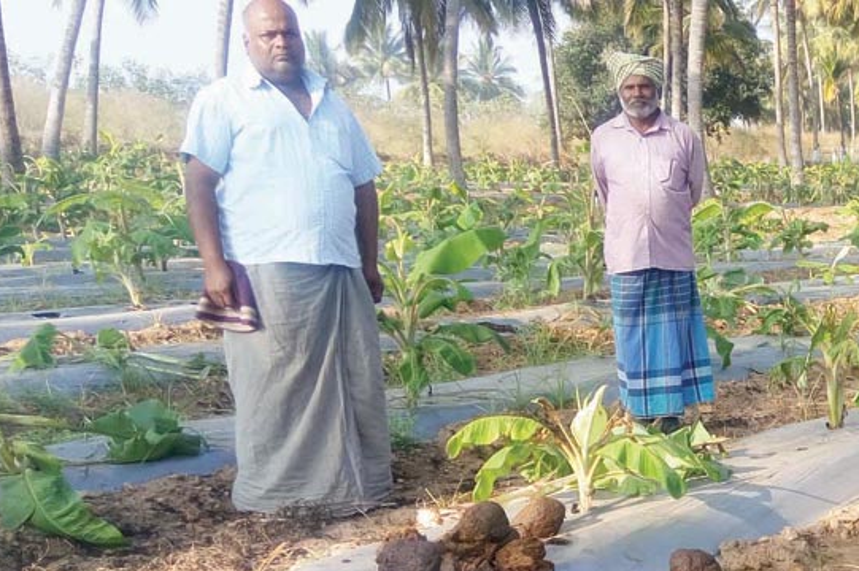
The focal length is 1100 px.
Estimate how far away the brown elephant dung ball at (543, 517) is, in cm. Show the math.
Opposite edges: (514, 518), (565, 518)
Actual size: about 14.3 cm
Size in the image = 565 - 514 = 51 px
Distance = focal length * actual size / size in the image = 1100 * 14.3 / 51 = 308.4 cm
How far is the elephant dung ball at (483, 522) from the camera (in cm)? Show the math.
Opposite edges: (446, 533), (512, 532)
Actual size: about 17.3 cm
Size in the image = sqrt((512 - 446)^2 + (533 - 532)^2) = 66 px
Distance = focal length * actual size / size in the image = 1100 * 17.3 / 66 = 288.3 cm
